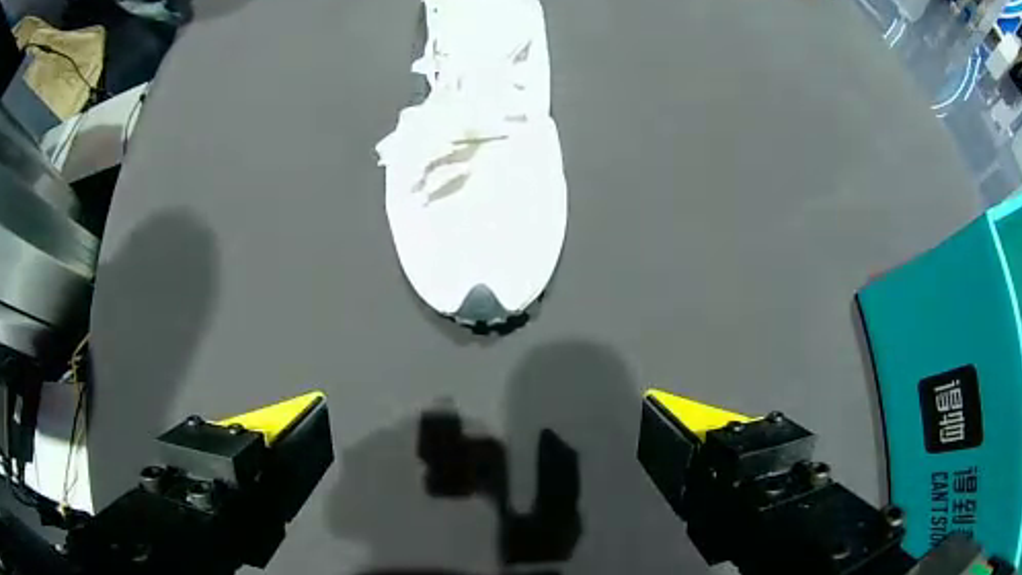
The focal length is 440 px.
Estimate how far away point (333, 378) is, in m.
0.24
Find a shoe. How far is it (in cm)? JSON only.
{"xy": [473, 152], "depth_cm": 21.2}
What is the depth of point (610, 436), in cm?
22.0
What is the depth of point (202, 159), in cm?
30.4
